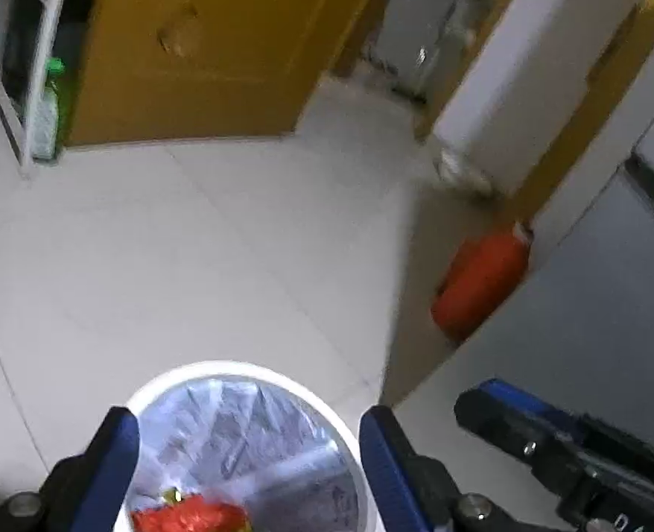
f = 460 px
I'd like the distance from the camera to the surface at 437,28. (Unit: cm) Digits only.
Answer:
321.8
I'm trying to figure out how much farther back the surface at 121,158 is than the surface at 605,209. Any idea? (Unit: cm) Digits only.
Answer:
50.9
Can you tell if the surface at 150,505 is closer to the camera than the surface at 576,247?
Answer:
yep
closer to camera: the surface at 214,242 or the surface at 158,149?
Answer:
surface at 214,242
